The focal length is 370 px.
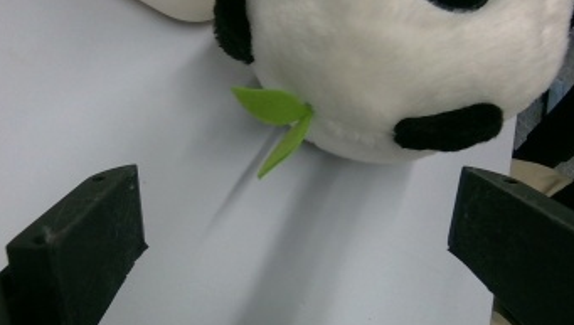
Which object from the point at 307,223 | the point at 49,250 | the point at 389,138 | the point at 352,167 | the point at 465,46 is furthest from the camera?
the point at 352,167

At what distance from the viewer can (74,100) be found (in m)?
0.187

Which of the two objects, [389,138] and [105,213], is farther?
[389,138]

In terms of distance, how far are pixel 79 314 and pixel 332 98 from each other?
4.49 inches

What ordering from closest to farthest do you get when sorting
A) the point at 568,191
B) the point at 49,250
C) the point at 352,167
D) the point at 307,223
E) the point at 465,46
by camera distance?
1. the point at 49,250
2. the point at 465,46
3. the point at 307,223
4. the point at 352,167
5. the point at 568,191

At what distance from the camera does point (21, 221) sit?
6.08 inches

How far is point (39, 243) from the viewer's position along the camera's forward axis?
0.197ft

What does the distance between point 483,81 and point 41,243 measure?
143 mm

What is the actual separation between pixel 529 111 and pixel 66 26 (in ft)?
4.781

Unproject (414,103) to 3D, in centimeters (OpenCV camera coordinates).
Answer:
(4.8, -2.2, 14.1)

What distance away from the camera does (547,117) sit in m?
0.520

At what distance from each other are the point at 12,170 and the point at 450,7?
19.8 centimetres

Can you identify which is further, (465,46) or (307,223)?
(307,223)

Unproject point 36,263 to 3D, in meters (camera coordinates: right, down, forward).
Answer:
(-0.042, 0.017, 0.059)

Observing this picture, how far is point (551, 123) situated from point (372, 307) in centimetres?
47.9

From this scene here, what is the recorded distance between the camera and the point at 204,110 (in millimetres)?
204

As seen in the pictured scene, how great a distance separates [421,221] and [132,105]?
17.1 cm

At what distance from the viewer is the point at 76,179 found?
169mm

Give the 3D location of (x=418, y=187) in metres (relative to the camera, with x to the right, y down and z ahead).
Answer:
(0.075, 0.014, 0.215)

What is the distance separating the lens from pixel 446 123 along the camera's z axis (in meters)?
0.141

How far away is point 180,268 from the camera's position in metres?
0.163

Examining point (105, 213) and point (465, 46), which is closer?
point (105, 213)

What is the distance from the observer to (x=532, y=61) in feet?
0.441
